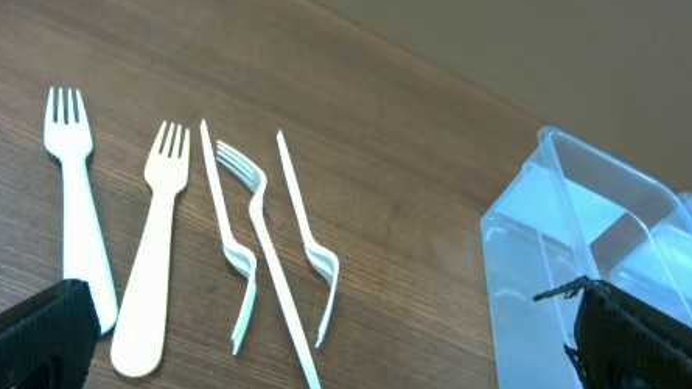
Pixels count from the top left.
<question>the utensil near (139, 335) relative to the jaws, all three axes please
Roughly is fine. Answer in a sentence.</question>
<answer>Go 9 cm to the left, 12 cm down and 10 cm forward.</answer>
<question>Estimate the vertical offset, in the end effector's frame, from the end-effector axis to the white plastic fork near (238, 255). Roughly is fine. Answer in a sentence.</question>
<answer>The gripper's vertical error to the white plastic fork near (238, 255), expressed in its own frame, is 12 cm down.</answer>
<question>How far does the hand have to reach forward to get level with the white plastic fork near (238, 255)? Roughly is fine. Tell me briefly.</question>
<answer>Around 16 cm to go.</answer>
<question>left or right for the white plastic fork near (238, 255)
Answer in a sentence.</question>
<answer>For the white plastic fork near (238, 255), it's left.</answer>
